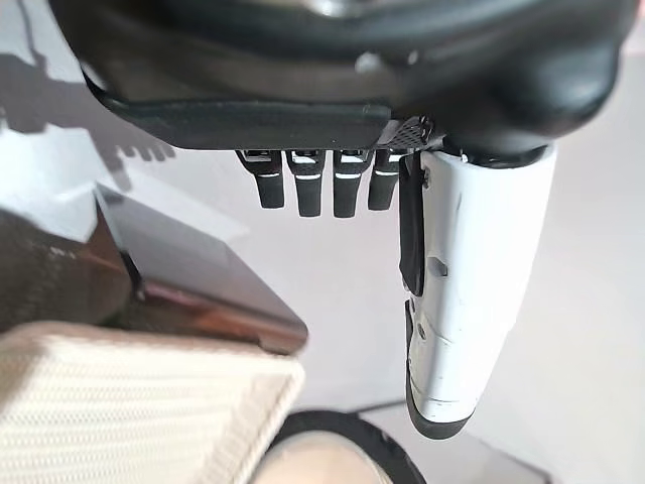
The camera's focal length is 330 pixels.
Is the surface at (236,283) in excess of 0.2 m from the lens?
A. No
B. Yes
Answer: B.
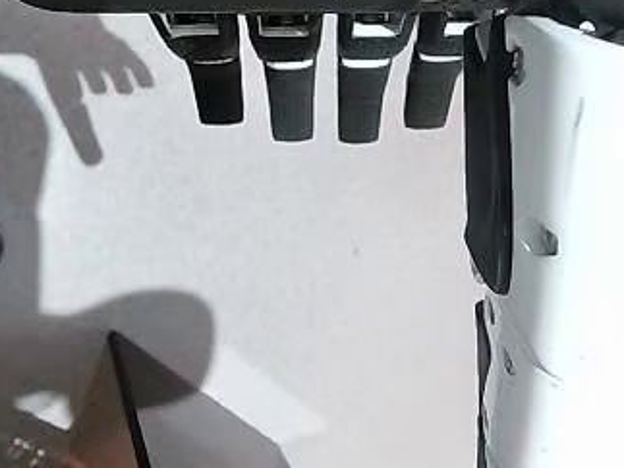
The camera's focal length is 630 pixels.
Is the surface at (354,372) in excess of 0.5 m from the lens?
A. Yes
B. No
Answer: A.
